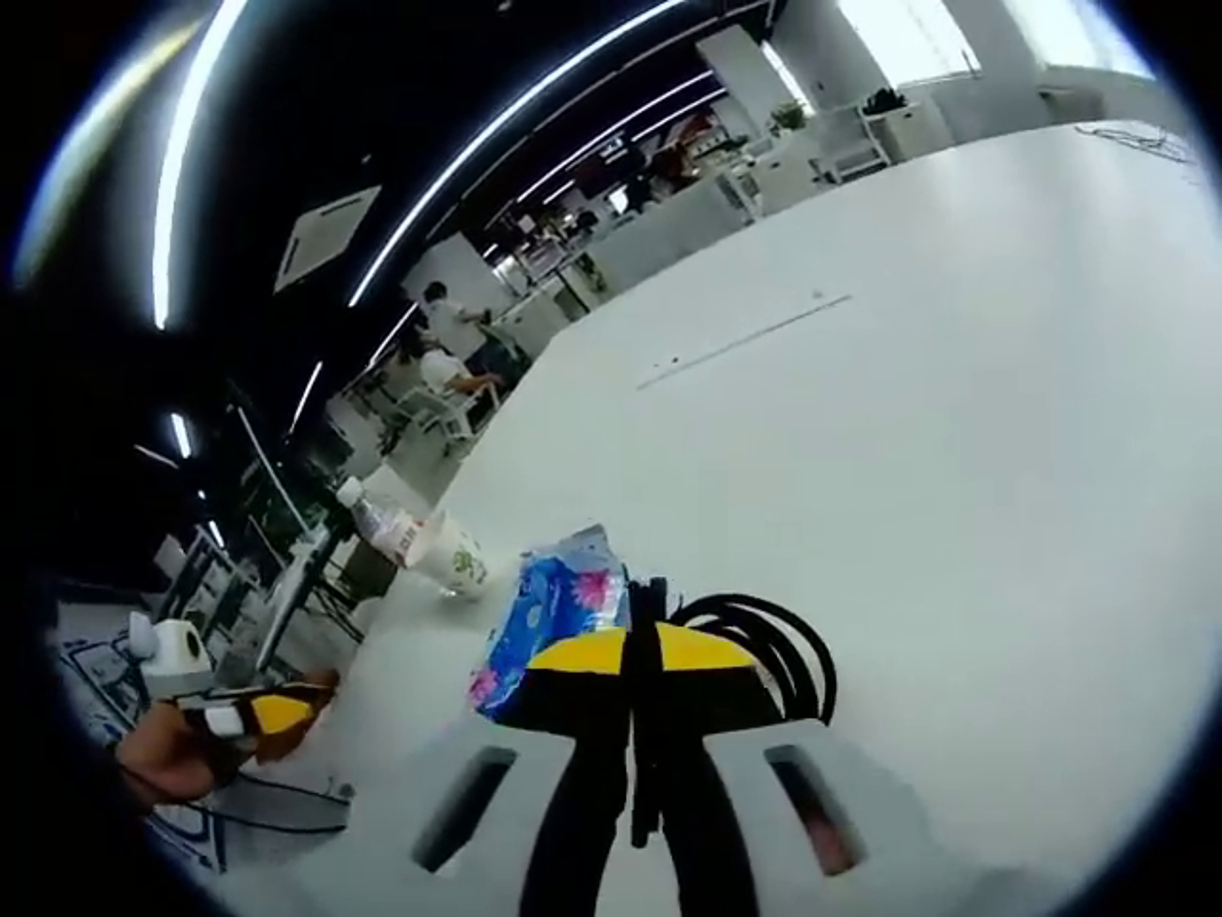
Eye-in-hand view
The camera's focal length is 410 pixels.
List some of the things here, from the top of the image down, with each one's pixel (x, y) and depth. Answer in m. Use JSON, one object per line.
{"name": "white office chair", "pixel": [844, 146], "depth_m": 2.000}
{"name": "clear plastic bottle", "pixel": [382, 524], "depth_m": 0.363}
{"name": "white paper cup", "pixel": [442, 551], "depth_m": 0.344}
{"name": "blue tissue pack", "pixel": [575, 585], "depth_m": 0.270}

